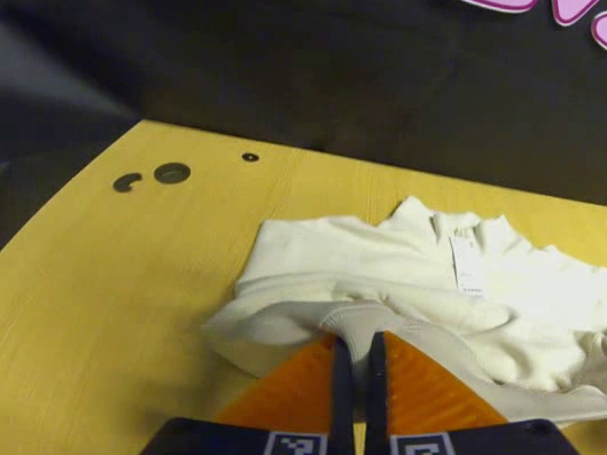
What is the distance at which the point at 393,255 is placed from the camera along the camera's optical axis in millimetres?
421

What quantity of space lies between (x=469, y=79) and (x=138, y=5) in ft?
1.51

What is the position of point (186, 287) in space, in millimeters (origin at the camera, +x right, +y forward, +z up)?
(-125, 375, -74)

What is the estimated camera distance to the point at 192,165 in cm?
54.4

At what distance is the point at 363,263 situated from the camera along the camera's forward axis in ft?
1.34

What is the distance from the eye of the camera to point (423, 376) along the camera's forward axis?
0.11m

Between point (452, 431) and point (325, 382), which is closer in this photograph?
point (452, 431)

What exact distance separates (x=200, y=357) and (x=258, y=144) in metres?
0.41

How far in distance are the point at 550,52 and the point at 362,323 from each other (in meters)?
0.44

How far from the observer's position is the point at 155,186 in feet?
1.63

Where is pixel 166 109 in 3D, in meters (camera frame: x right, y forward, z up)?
(-0.235, 0.554, 0.212)

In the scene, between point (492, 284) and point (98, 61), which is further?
point (98, 61)

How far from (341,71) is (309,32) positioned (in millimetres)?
74

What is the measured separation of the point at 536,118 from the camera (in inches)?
16.55

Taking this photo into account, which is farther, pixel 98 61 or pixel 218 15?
pixel 98 61

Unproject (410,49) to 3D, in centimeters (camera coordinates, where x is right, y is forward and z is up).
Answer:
(12.3, 37.7, 24.1)

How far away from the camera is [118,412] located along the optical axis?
25.2 cm

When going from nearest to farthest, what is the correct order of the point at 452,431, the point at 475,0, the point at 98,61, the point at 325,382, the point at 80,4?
the point at 452,431, the point at 325,382, the point at 475,0, the point at 80,4, the point at 98,61

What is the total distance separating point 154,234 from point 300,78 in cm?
29.6

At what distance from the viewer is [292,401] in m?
0.10

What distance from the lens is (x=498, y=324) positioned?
336 millimetres

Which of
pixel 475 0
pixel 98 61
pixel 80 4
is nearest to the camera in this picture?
pixel 475 0

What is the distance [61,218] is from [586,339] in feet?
2.15
